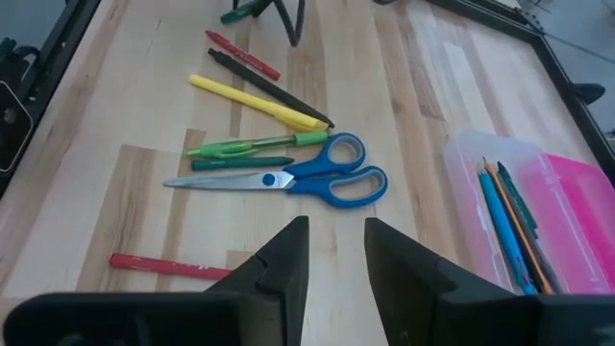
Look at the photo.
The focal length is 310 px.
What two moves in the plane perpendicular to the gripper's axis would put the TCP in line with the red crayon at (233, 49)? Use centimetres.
Left 8.8 centimetres / up 6.3 centimetres
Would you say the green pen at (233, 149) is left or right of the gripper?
Left
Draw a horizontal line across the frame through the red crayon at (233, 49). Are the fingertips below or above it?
Below
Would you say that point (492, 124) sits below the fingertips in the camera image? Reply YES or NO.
NO
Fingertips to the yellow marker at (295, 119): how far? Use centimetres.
About 20.6 centimetres
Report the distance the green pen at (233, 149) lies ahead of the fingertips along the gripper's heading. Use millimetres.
About 156 millimetres
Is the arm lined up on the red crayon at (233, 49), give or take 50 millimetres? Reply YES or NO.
NO
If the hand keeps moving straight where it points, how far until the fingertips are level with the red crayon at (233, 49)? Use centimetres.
About 25.4 centimetres
